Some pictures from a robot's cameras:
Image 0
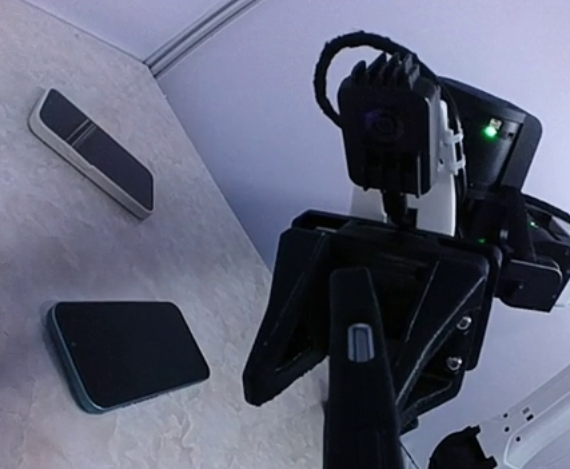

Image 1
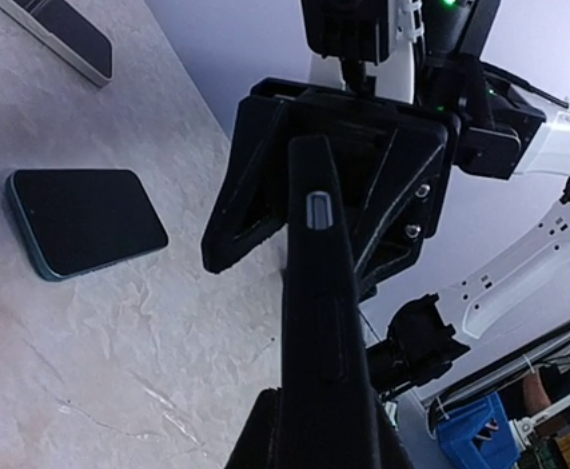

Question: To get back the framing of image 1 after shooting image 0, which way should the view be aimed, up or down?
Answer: down

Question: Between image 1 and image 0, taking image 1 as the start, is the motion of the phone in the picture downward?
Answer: yes

